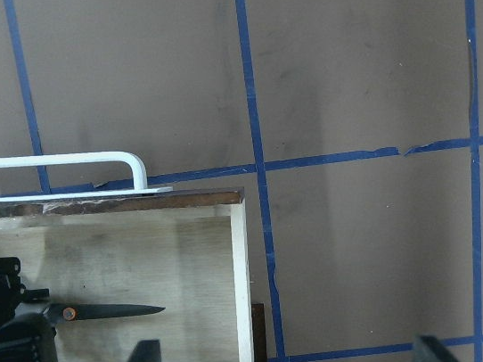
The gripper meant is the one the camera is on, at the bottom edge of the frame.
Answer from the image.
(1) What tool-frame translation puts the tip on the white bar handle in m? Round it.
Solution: 0.13 left, 0.07 up and 0.16 forward
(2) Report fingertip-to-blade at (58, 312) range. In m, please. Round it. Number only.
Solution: 0.27
